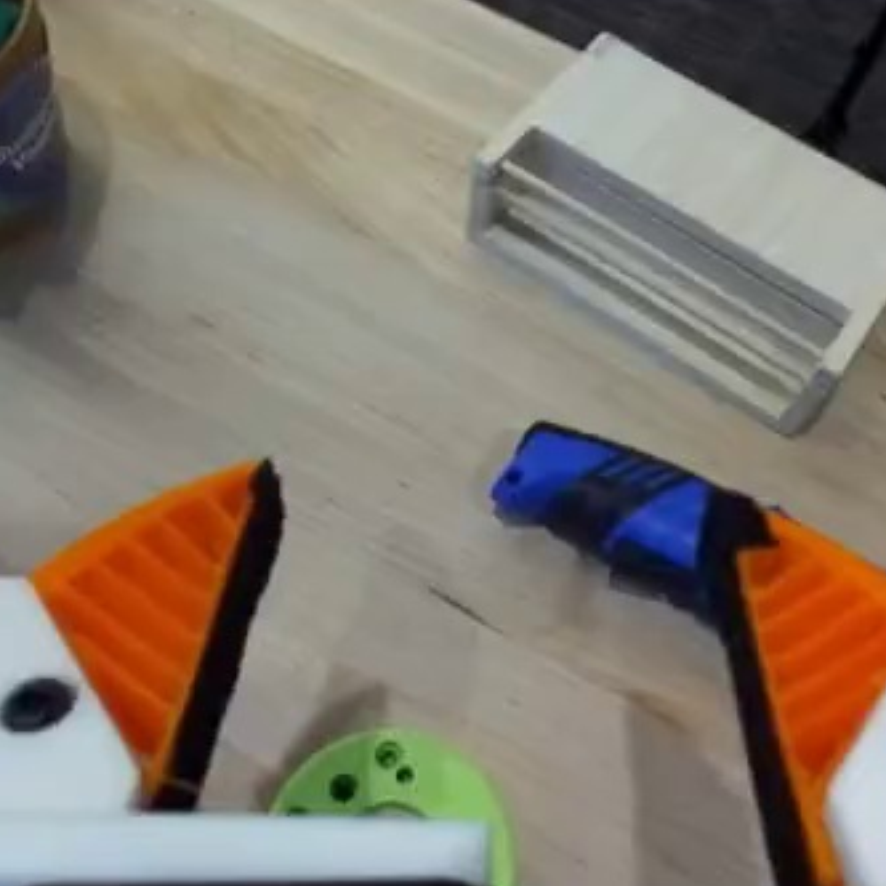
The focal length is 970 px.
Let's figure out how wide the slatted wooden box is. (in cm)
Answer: 11.7
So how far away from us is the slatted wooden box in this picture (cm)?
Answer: 42.8
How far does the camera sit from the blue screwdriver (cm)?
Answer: 38.1
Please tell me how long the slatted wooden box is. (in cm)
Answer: 18.2
